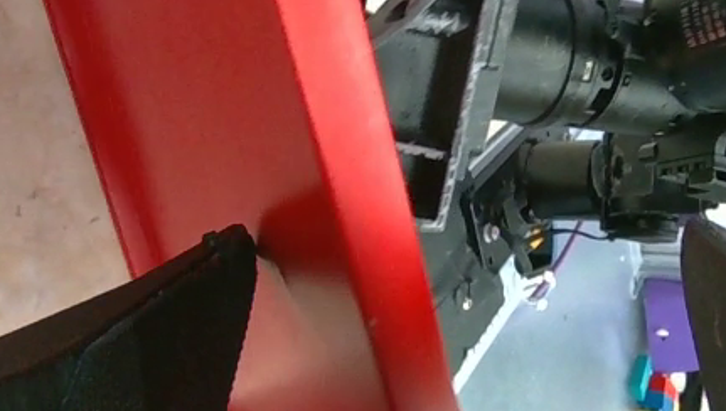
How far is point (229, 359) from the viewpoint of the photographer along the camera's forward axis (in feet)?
0.453

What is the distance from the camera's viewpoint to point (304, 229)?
126mm

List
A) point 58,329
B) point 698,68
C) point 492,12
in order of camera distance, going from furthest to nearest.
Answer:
point 698,68 → point 492,12 → point 58,329

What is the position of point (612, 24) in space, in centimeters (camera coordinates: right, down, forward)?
(9.2, -6.6, 25.4)

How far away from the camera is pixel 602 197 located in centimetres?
51.3

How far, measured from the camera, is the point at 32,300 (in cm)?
25.9

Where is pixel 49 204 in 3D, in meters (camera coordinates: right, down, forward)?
(-0.103, -0.001, 0.261)

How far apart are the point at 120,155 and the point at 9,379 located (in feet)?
0.582

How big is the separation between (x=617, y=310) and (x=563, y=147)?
0.326 meters

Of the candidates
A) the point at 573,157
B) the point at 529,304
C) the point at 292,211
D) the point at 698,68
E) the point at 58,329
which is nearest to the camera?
the point at 58,329

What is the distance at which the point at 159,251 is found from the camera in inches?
9.65

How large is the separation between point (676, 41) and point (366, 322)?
17.8 cm

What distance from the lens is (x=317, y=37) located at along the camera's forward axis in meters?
0.107

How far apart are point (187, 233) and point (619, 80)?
161 mm

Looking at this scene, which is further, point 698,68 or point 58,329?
point 698,68

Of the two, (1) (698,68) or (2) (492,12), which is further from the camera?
(1) (698,68)

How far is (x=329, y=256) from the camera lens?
4.78 inches

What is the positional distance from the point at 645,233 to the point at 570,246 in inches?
6.36

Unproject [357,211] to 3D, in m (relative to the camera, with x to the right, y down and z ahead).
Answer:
(0.000, 0.001, 0.114)

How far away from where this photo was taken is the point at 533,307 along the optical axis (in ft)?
1.941

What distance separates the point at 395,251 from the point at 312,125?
1.00 inches

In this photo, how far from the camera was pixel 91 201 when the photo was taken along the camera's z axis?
0.274m

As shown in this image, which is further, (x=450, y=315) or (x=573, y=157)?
(x=573, y=157)
